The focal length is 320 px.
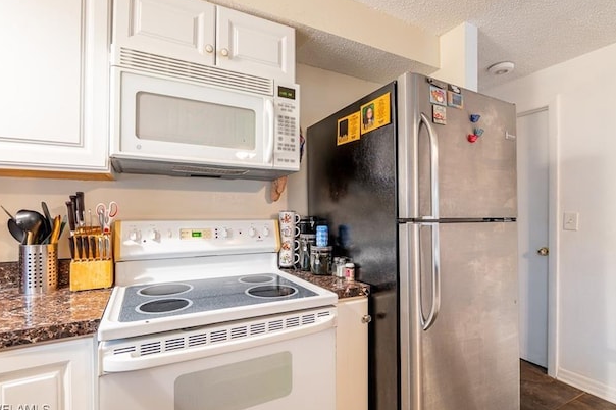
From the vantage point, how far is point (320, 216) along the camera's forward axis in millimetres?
1882

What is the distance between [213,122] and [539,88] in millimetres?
2542

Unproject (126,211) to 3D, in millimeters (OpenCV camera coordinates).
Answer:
(-886, 32, 1540)

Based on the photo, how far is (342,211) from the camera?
1.68 metres

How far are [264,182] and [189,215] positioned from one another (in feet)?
1.52

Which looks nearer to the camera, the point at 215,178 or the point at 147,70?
the point at 147,70

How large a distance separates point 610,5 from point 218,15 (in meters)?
2.04

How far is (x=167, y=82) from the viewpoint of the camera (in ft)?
4.15

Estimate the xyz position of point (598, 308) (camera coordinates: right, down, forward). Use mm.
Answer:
(1925, 687, 2126)

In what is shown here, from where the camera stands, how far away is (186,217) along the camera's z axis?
166 cm

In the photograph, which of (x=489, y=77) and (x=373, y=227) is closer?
(x=373, y=227)

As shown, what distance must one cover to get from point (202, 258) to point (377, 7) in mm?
1632

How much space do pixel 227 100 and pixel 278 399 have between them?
120 centimetres

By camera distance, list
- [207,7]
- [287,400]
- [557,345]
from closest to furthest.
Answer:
1. [287,400]
2. [207,7]
3. [557,345]

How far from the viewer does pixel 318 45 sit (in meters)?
1.75

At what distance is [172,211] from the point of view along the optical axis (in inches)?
64.5

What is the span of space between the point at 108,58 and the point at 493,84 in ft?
9.40

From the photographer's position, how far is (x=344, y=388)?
53.3 inches

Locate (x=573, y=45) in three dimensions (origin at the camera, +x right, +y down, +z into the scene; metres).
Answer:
(1.75, -1.05, 2.10)

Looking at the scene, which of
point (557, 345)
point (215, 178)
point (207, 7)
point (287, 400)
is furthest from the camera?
point (557, 345)

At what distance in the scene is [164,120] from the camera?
1271 millimetres

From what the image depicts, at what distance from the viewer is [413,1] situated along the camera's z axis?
1662 millimetres

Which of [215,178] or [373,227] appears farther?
[215,178]
